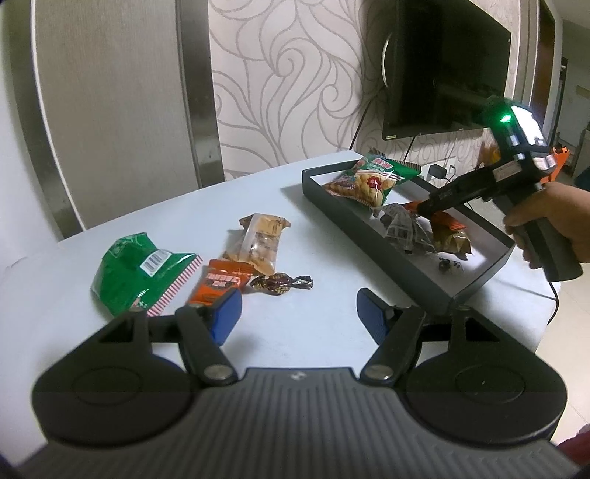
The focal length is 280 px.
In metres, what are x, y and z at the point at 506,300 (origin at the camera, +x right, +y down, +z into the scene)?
(0.257, 0.090, 0.258)

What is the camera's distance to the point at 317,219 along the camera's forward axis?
391mm

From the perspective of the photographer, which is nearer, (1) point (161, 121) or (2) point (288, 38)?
(1) point (161, 121)

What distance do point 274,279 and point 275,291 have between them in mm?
12

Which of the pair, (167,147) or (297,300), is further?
(167,147)

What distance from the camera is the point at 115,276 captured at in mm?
225

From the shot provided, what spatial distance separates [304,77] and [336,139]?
0.677 ft

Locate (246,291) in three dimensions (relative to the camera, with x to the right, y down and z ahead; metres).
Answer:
(-0.055, 0.068, 0.283)

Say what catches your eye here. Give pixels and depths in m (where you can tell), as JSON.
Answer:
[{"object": "dark box", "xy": [332, 212], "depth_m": 0.377}, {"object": "clear cookie pack", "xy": [256, 243]}, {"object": "brown candy", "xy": [280, 283], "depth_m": 0.276}, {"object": "orange packet", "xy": [218, 284], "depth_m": 0.264}, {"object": "black TV", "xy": [446, 70], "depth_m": 0.681}, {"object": "green bag", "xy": [136, 273], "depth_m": 0.225}]

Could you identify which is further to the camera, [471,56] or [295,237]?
[471,56]

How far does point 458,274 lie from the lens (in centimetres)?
29.3

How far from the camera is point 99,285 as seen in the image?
22.4cm

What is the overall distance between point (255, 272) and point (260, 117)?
41.5cm

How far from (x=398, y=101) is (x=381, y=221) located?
0.486m

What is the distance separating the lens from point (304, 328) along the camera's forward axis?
0.247 m

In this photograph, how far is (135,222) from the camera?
385 mm

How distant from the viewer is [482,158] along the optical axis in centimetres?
128.5

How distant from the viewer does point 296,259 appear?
1.063ft
